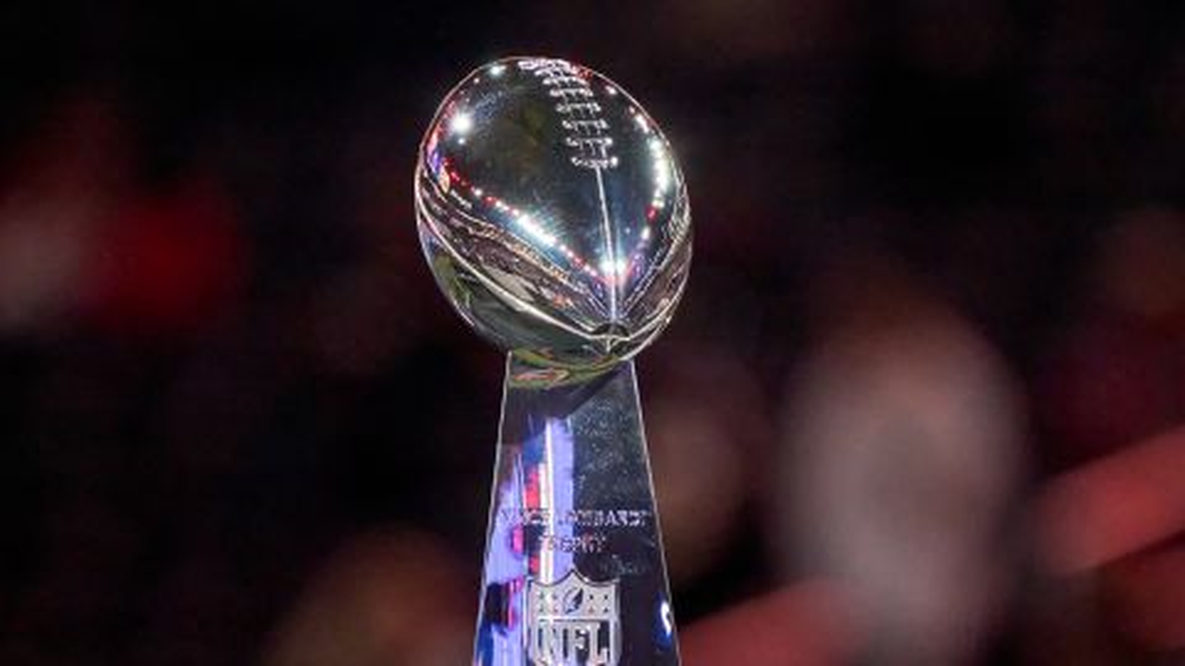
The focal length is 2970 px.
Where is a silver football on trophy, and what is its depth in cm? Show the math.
Pixel: (554, 213)
Opposite edges: (485, 67), (623, 358)
Size in the image = √((623 − 485)² + (358 − 67)²) = 322 px
True size ≈ 20.0 cm
Depth = focal length × true size / size in the image = 2970 × 20.0 / 322 = 184.5 cm
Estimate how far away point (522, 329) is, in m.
1.852
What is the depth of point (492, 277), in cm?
184.8
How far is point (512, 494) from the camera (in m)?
1.899
